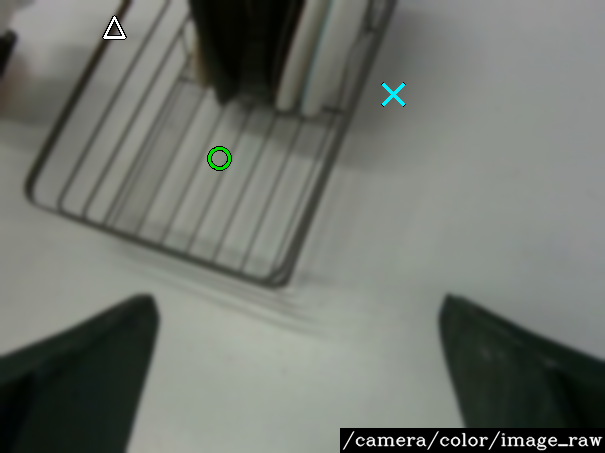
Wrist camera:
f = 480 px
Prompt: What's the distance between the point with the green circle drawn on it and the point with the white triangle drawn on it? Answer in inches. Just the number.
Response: 6.7

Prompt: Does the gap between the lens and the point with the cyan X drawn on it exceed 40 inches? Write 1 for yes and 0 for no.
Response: 0

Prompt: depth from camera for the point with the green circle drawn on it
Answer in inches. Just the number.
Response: 20.2

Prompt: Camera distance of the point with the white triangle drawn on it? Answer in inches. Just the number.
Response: 19.3

